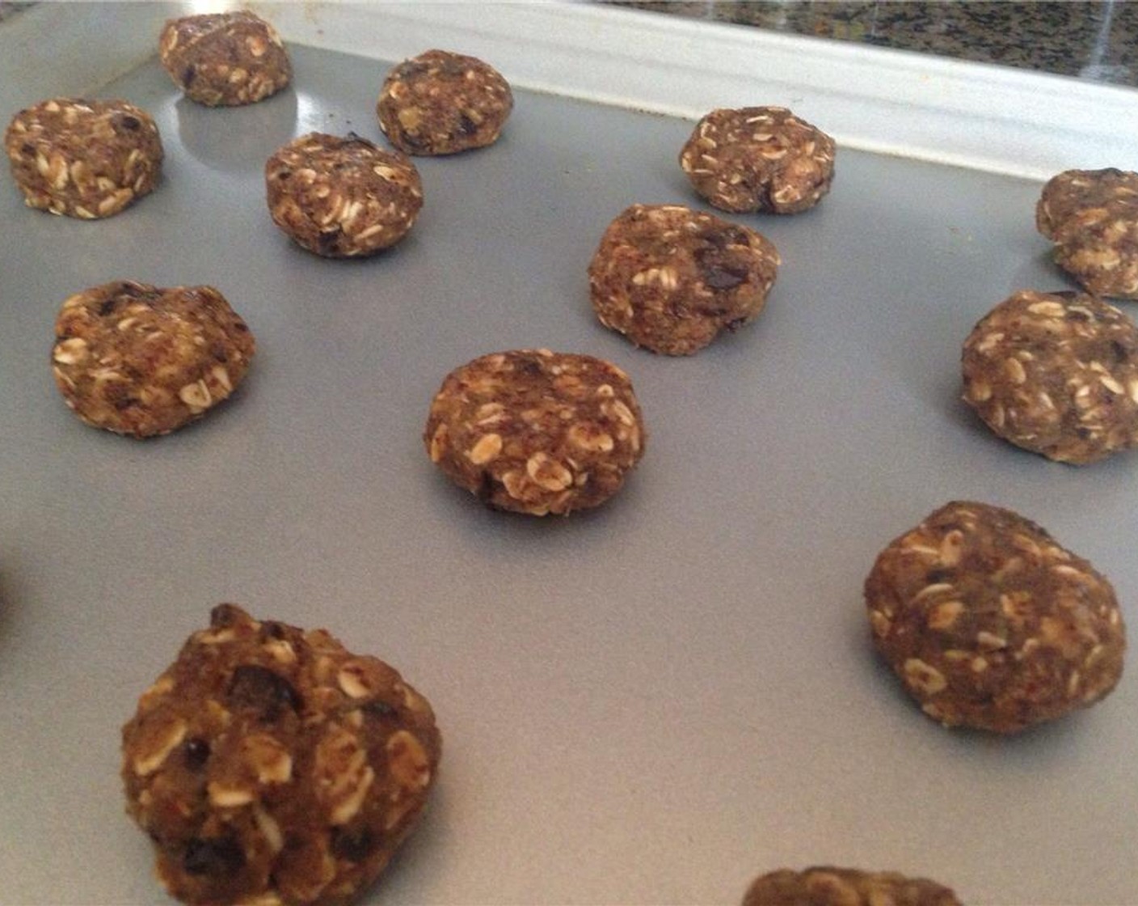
How far should the jaws open to grab the oatmeal cookie dough ball @ (992, 620)? In mm, please. Return JSON.
=> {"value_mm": 42}
Guess how far the oatmeal cookie dough ball @ (992, 620) is from the lens. In mm, please. Return JSON.
=> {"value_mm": 244}
